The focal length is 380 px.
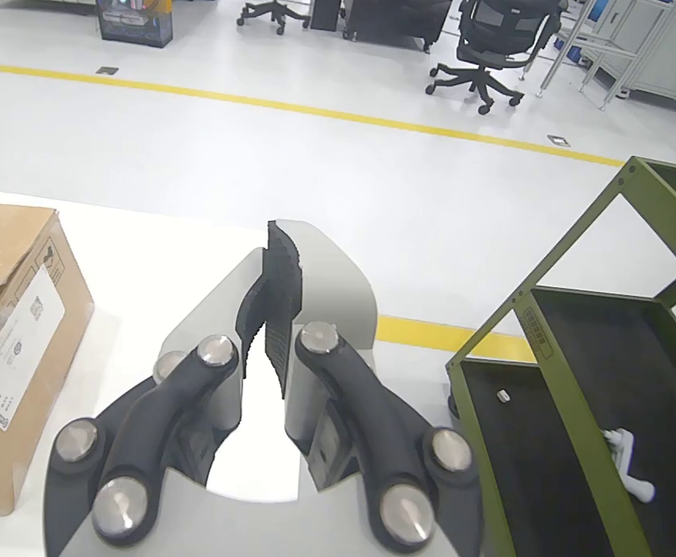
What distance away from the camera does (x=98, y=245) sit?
387mm

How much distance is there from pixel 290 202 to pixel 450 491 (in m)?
1.26

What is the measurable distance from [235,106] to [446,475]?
1.75 metres

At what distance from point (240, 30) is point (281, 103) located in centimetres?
86.6

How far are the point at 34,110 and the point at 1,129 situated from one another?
6.05 inches

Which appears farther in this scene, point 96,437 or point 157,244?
point 157,244

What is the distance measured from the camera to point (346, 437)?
77mm

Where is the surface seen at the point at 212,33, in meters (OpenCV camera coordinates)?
(-0.711, -1.409, 1.974)

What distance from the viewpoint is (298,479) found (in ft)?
1.00

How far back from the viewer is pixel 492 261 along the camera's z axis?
1324 millimetres

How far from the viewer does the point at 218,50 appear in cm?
185.8

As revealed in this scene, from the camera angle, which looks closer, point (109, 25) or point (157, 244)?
point (157, 244)

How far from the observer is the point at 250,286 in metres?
0.11

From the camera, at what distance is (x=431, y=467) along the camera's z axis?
0.07 m

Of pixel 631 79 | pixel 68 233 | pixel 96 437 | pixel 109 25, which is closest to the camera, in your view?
pixel 96 437

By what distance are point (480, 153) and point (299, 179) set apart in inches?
34.36

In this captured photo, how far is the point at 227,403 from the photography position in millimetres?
84

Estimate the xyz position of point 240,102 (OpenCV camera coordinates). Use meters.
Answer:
(-0.434, -0.784, 1.590)

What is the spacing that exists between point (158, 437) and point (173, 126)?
1.59 metres

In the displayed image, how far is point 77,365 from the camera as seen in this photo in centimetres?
31.8

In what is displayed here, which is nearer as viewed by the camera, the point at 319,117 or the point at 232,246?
the point at 232,246

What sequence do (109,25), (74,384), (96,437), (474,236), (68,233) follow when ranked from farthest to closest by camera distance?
(109,25) → (474,236) → (68,233) → (74,384) → (96,437)

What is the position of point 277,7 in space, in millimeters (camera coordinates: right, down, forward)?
(-366, -1698, 2190)
